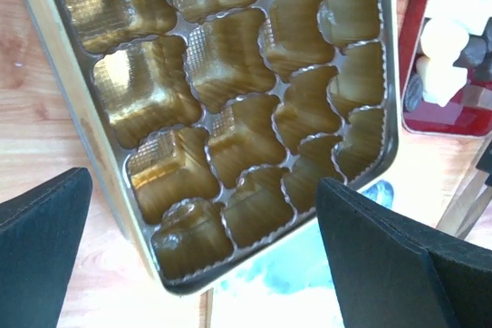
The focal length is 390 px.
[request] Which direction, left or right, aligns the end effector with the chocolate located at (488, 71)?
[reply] right
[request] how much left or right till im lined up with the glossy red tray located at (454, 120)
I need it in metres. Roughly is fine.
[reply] 0.24 metres right
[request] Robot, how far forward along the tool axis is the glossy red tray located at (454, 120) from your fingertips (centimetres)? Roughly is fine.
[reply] approximately 18 centimetres
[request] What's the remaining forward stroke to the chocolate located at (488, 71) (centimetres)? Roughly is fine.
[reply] approximately 20 centimetres
